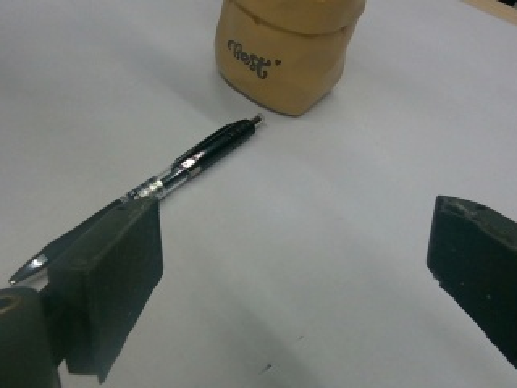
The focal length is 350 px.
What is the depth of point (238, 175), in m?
0.195
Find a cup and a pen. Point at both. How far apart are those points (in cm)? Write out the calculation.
Cup: at (288, 49), depth: about 18.6 cm
Pen: at (188, 165), depth: about 18.5 cm
Gap across the image: about 8.1 cm
Depth gap = 18.6 - 18.5 = 0.1 cm
Total distance = sqrt(gap across the image^2 + depth gap^2) = sqrt(8.1^2 + 0.1^2) = 8.1 cm
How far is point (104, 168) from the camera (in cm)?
18.8
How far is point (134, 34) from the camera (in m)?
0.261
